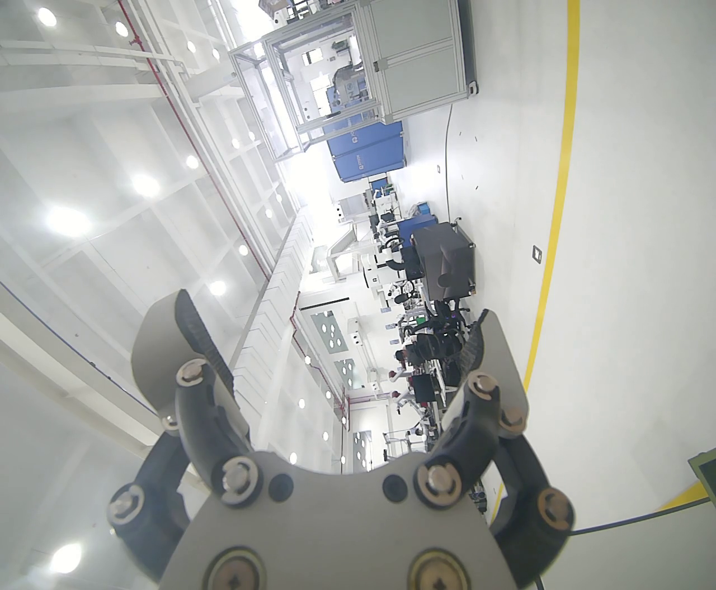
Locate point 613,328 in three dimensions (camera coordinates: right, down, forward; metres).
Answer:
(1.217, 0.138, 1.133)

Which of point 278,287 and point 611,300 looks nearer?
point 611,300

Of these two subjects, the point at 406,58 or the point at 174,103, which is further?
the point at 174,103

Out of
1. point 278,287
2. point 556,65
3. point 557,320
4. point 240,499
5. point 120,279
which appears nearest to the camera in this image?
point 240,499

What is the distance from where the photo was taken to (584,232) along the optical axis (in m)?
1.212

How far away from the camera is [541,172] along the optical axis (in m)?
1.447

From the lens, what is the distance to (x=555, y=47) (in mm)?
1044

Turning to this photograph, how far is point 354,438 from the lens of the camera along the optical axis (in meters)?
7.532

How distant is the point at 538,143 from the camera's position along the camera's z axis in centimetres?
140.2

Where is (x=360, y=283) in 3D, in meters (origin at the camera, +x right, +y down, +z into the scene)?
(0.443, -0.376, 6.877)

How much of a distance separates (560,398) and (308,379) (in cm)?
574.6

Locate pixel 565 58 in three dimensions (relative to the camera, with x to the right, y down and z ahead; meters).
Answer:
(0.945, -1.016, 1.016)

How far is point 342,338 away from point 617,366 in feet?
21.664

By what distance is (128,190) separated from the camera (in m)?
3.621

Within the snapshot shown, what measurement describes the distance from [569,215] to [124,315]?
186.57 inches

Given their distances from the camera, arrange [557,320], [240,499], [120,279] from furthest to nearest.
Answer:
1. [120,279]
2. [557,320]
3. [240,499]

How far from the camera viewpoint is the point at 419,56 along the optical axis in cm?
179.3

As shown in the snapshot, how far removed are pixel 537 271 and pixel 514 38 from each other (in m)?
1.346

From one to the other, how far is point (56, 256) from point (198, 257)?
7.317 feet

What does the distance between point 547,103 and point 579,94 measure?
0.254 m

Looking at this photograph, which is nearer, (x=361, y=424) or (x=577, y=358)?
(x=577, y=358)

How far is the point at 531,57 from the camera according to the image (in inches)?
48.66

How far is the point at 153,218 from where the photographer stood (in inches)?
152.53
